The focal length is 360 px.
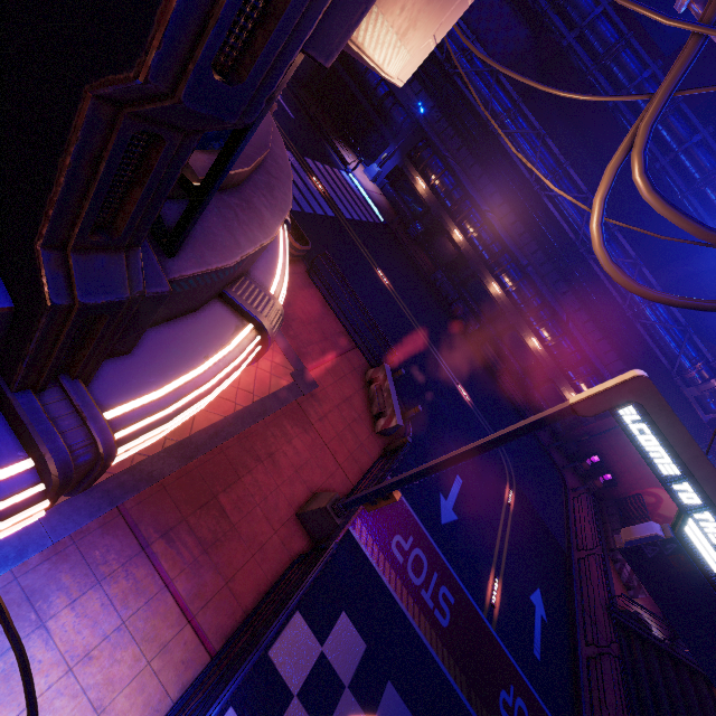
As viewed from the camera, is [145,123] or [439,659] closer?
[145,123]

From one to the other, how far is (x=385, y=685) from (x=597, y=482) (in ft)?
83.8

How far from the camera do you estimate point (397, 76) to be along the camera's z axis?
2350mm

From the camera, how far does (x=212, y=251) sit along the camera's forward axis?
2.78 meters

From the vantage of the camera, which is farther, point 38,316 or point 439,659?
point 439,659

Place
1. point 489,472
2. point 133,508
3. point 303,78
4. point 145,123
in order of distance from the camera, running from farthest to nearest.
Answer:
1. point 303,78
2. point 489,472
3. point 133,508
4. point 145,123

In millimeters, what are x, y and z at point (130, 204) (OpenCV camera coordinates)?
(-927, -626, 1457)

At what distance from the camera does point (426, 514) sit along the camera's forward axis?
1214cm

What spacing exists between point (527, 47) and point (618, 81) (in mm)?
7035

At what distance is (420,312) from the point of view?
2173 centimetres

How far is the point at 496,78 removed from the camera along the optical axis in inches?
968

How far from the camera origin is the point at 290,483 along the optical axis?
8688mm

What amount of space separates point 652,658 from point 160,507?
2326cm

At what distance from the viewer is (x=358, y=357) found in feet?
45.4

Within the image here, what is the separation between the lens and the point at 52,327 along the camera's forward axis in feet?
5.18

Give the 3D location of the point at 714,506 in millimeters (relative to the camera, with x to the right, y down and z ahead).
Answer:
(4833, 2010, 4855)

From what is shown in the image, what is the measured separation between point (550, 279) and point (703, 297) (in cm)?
1448

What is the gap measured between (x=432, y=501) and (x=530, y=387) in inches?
746

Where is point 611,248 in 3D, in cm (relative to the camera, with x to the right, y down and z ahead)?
(1637, -705, 2312)

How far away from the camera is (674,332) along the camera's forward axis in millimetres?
22797

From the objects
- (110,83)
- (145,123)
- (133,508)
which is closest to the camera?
(110,83)

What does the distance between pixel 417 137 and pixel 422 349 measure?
18.0 m

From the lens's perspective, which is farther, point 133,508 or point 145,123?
point 133,508
